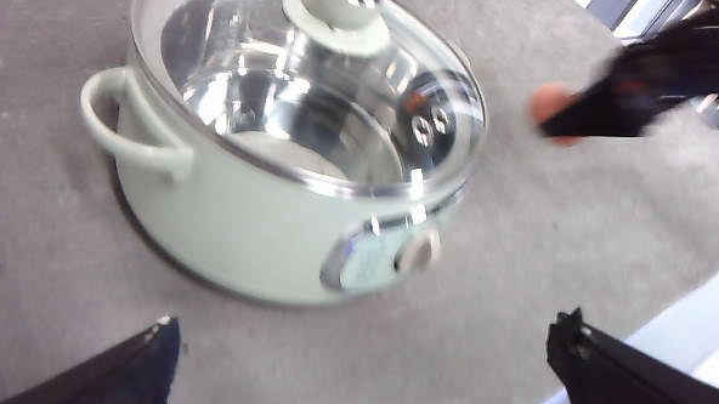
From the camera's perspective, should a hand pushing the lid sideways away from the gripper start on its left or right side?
right
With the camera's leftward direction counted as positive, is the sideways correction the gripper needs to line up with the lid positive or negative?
positive
